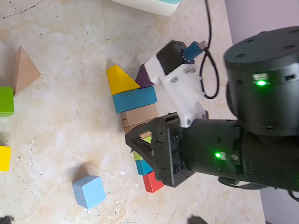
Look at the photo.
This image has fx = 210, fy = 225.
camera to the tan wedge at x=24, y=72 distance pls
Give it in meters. It's roughly 0.218 m from the lens.
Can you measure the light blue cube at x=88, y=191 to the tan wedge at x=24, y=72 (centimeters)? The distance is about 16.0 cm.
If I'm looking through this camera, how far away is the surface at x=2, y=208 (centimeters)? About 20.4 cm.
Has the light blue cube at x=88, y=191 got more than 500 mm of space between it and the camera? No.
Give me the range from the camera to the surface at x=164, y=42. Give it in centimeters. Roughly 47.5 cm from the viewpoint.
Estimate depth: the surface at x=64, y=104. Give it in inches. Depth: 11.0 in.
